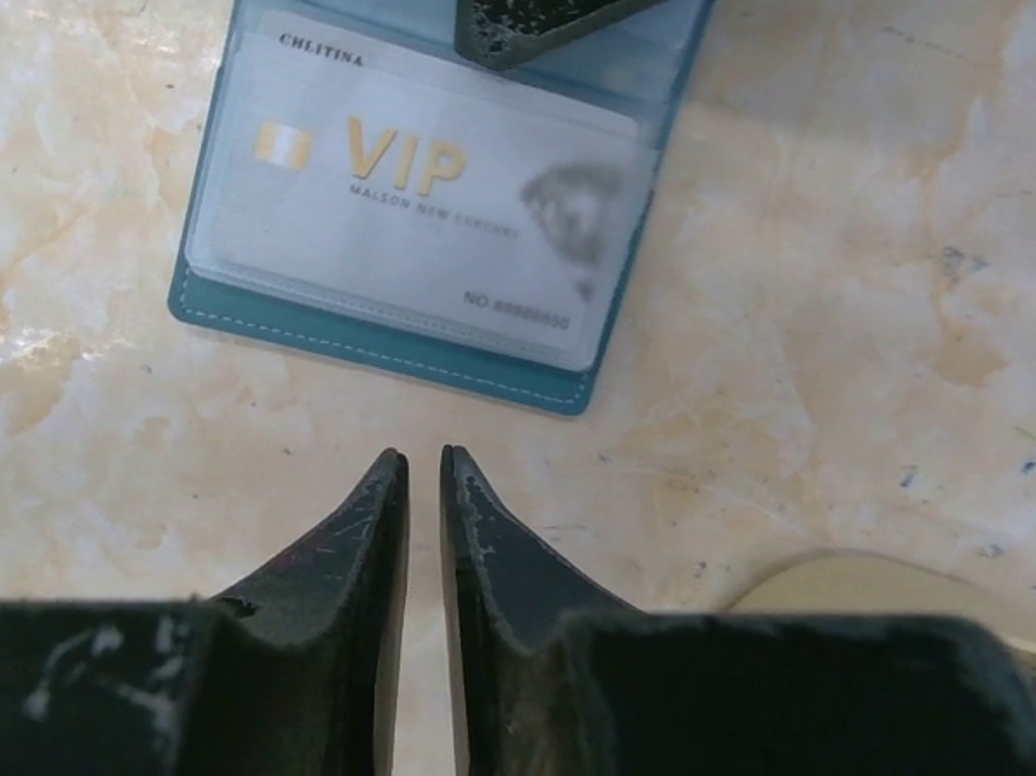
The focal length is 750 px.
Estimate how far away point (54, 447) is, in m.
0.19
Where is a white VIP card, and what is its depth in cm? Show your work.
Position in the image: (425, 196)
Opposite edges: (217, 136), (626, 253)
Size in the image = √((626 − 217)² + (253 − 136)²) = 425 px
Actual size ≈ 9.4 cm
Depth = focal length × actual size ÷ size in the image = 750 × 9.4 ÷ 425 = 16.6 cm
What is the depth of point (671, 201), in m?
0.18
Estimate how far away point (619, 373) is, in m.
0.19
